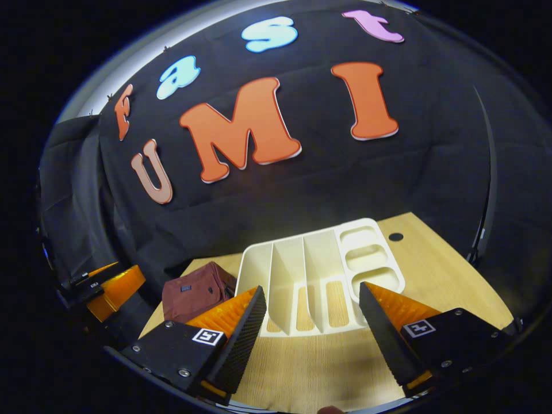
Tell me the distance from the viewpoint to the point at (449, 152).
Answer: 16.5 in
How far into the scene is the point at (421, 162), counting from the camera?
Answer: 19.0 in
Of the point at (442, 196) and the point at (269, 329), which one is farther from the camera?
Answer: the point at (442, 196)
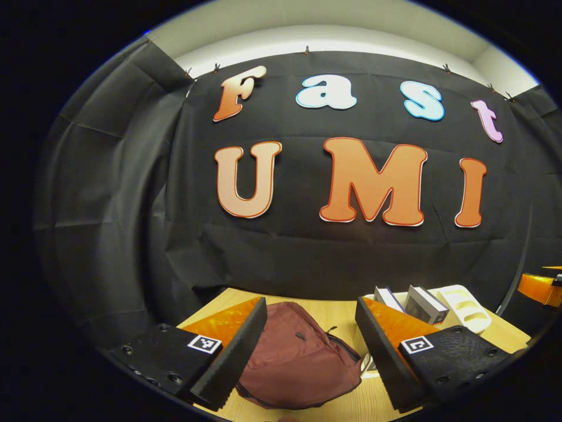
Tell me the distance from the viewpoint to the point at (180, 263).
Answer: 28.8 in
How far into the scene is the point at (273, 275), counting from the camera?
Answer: 28.8 in
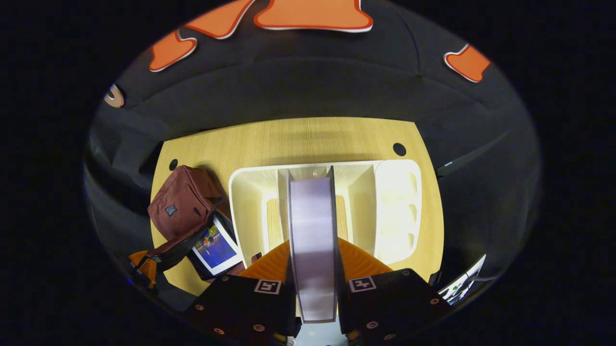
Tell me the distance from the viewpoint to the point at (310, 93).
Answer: 12.2 in
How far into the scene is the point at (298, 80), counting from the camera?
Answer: 9.9 in
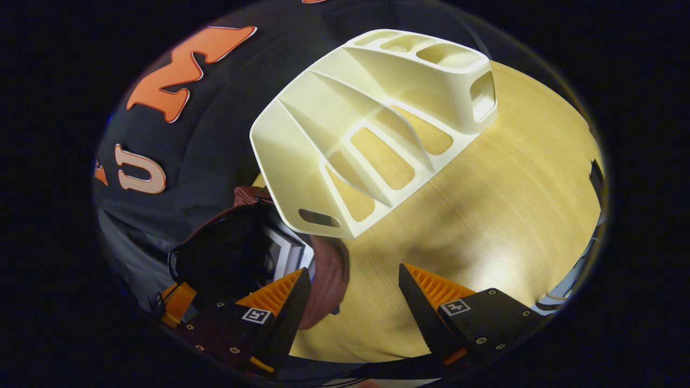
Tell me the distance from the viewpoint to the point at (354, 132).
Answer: 13.6 in
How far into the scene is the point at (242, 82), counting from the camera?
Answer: 11.3 in
